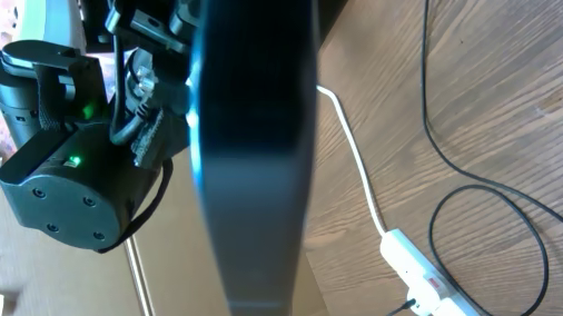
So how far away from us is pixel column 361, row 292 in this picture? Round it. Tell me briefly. I'd say 0.81 m.
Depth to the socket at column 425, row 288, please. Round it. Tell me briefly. Maybe 0.55 m.
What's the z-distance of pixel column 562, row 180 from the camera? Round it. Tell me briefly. About 0.40 m.
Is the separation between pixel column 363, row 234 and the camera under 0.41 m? no
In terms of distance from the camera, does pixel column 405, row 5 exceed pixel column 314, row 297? no
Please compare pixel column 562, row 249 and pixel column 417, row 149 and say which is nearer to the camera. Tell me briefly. The nearer one is pixel column 562, row 249.
